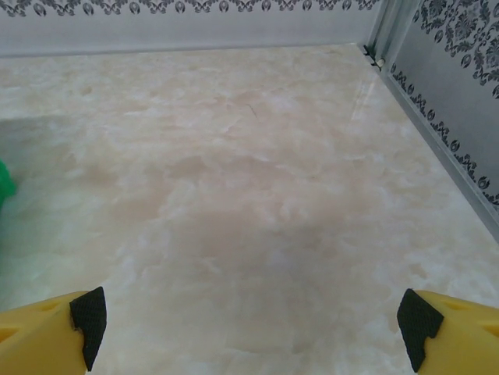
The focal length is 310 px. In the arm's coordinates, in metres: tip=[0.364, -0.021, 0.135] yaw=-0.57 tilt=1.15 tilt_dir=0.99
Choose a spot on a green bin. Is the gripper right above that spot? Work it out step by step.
Green bin: pixel (5, 183)
Going straight down, the gripper lands: below the image
Gap right in the image ≈ -0.198 m
Gap up in the image ≈ 0.131 m
Image right, in the arm's axes = (cos(yaw), sin(yaw)) = (cos(-0.57), sin(-0.57)) = (0.842, -0.540)
Image up, in the arm's axes = (-sin(yaw), cos(yaw)) = (0.540, 0.842)
Move = gap right × image right + gap up × image up = -0.198 × (0.842, -0.540) + 0.131 × (0.540, 0.842) = (-0.096, 0.217) m
Target = tip + move = (0.364, -0.021) + (-0.096, 0.217) = (0.268, 0.196) m
Distance to move = √((-0.096)² + 0.217²) = 0.237 m
Lined up (within 0.02 m)? 0.237 ≥ 0.02, so no
